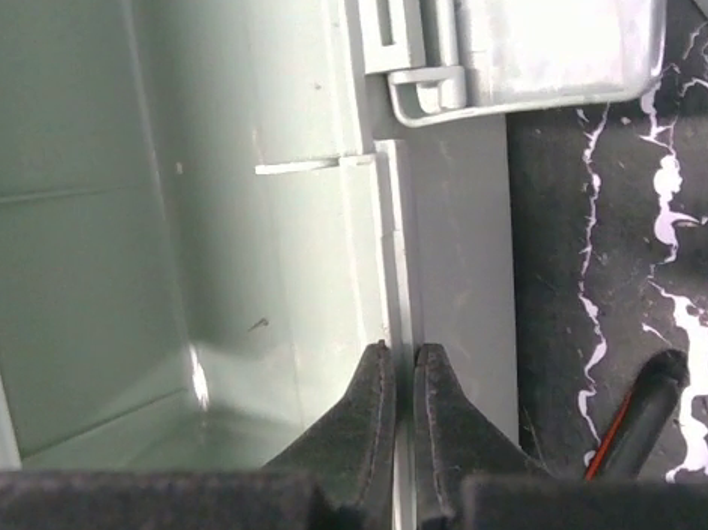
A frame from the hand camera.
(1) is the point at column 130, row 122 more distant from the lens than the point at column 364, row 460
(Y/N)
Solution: Y.
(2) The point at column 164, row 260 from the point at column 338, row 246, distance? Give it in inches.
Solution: Roughly 3.1 in.
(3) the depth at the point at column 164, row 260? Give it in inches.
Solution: Roughly 11.2 in.
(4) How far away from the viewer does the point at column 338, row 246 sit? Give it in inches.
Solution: Roughly 10.3 in.
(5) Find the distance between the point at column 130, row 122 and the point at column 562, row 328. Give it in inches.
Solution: Roughly 7.4 in.
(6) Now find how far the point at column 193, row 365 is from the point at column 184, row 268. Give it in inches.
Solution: Roughly 1.8 in.
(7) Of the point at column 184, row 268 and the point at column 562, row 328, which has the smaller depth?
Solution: The point at column 562, row 328.
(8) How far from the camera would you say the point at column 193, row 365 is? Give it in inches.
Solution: Roughly 11.7 in.
